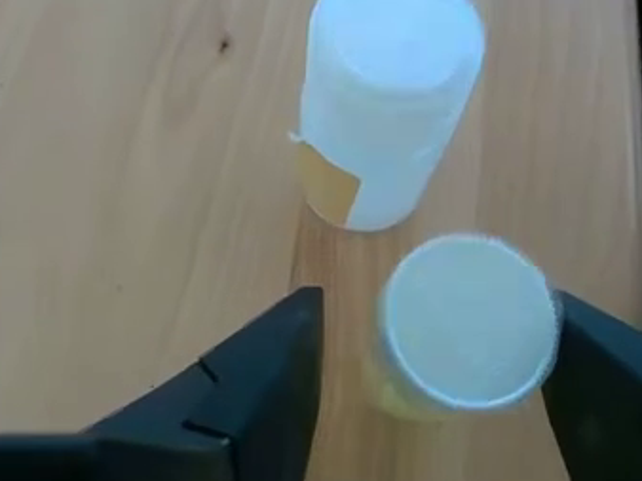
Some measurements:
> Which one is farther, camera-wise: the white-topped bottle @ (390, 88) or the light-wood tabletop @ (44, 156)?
the light-wood tabletop
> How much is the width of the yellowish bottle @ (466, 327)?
About 2.6 centimetres, judging by the image.
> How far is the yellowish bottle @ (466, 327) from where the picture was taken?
8.8 centimetres from the camera.
